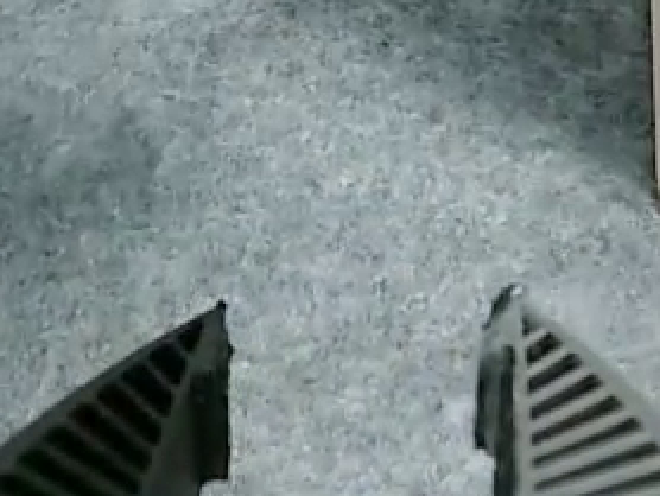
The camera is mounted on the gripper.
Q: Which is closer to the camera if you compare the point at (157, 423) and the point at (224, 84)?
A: The point at (157, 423) is closer.
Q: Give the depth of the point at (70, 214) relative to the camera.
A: Somewhere near 22.7 centimeters.
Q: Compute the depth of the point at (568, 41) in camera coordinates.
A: The camera is 20.9 centimeters from the point at (568, 41).
